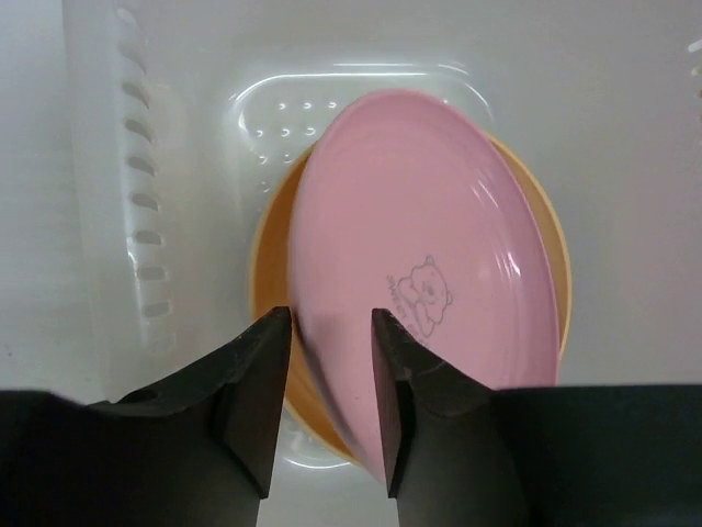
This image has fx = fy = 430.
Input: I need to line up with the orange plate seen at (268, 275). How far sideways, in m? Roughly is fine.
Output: 0.04 meters left.
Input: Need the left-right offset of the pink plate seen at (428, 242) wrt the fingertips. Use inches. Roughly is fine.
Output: 2 inches right.
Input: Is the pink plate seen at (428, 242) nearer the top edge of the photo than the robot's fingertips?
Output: Yes.
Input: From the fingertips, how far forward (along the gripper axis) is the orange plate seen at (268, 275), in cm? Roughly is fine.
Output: ~5 centimeters.
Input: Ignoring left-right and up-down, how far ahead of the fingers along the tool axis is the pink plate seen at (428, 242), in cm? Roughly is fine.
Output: ~7 centimeters.
